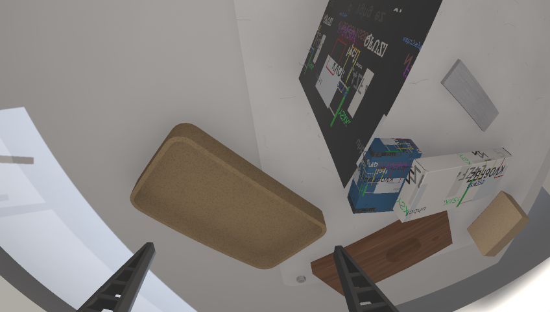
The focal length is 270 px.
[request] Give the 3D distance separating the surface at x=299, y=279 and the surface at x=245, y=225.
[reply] approximately 0.115 m
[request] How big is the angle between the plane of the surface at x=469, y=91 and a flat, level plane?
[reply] approximately 0 deg
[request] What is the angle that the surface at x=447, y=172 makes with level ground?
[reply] approximately 8 deg
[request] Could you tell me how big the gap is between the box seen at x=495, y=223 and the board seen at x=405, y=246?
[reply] approximately 0.033 m
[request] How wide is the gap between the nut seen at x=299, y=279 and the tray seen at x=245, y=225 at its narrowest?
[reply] approximately 0.060 m
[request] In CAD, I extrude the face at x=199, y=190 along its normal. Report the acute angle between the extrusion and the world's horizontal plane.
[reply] approximately 90 deg
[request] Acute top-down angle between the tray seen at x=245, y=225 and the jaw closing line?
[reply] approximately 41 deg
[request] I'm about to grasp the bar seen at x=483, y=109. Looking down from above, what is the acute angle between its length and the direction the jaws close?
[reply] approximately 30 deg
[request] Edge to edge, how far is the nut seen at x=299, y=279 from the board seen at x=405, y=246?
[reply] approximately 0.020 m
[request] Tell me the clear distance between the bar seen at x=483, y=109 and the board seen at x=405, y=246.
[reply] approximately 0.079 m
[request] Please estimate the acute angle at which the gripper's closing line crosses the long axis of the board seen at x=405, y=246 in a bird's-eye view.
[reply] approximately 36 deg
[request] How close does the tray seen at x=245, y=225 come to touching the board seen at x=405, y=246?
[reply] approximately 0.046 m
